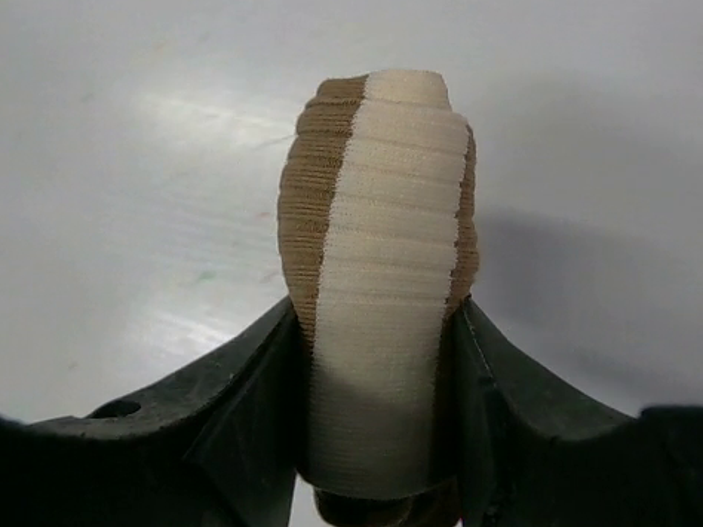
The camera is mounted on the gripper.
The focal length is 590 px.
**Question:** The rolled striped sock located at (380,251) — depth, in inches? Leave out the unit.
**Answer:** 4.6

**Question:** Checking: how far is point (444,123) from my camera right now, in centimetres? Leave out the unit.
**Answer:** 12.0

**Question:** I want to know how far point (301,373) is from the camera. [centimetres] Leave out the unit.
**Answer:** 12.1

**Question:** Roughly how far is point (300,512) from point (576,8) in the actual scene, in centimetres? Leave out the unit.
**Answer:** 24.4

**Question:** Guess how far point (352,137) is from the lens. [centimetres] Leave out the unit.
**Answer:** 12.0

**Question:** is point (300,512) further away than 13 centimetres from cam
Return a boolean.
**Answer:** True

